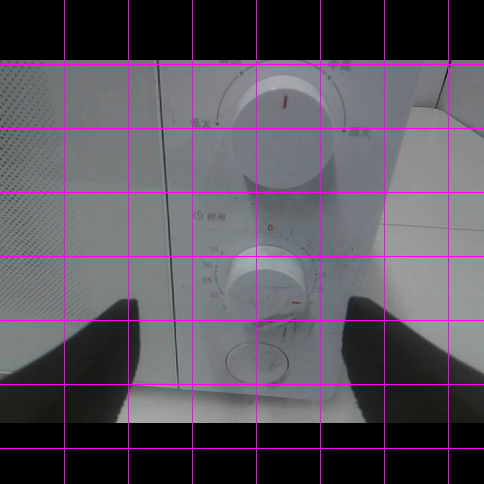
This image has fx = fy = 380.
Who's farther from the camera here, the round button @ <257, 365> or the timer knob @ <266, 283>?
round button
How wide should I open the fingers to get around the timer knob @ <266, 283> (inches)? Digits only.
1.4
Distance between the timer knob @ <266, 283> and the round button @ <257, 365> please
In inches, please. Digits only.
3.0
